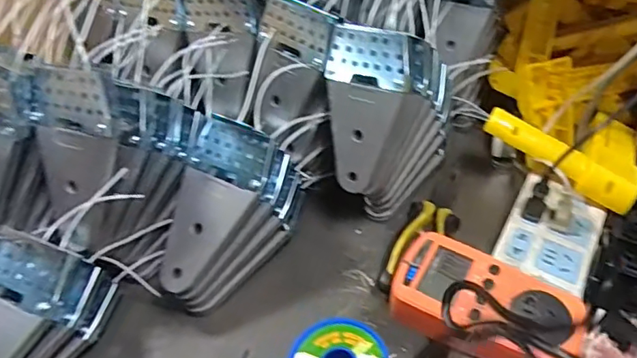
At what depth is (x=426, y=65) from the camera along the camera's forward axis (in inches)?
17.16

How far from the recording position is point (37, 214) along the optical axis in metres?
0.470

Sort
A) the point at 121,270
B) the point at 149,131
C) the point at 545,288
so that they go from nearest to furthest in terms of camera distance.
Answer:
the point at 545,288, the point at 149,131, the point at 121,270

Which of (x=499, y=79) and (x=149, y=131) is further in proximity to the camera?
(x=499, y=79)

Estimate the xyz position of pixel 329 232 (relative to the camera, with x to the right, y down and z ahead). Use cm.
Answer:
(1.1, 5.0, 50.6)

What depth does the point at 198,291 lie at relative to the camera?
17.44 inches

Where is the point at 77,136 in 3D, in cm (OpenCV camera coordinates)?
(-17.1, -3.1, 40.4)

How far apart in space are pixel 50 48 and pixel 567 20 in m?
0.512

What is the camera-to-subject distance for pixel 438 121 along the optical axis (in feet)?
1.647

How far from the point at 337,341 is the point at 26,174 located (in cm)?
27.7

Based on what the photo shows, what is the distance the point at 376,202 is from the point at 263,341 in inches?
6.04

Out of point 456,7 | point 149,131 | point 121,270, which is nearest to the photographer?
point 149,131

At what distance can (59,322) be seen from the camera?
0.411 metres

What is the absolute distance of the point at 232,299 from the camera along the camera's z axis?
1.540ft

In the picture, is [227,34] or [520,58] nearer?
[227,34]

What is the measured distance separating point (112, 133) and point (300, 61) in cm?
15.8

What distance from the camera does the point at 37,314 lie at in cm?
39.4

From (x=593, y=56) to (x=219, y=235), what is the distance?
0.432 m

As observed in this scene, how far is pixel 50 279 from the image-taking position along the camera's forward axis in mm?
402

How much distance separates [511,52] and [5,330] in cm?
51.0

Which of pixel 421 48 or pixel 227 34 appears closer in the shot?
pixel 421 48

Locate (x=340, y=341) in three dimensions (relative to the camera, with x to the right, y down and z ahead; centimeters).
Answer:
(1.6, 10.9, 36.6)

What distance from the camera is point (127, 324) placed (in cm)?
46.9
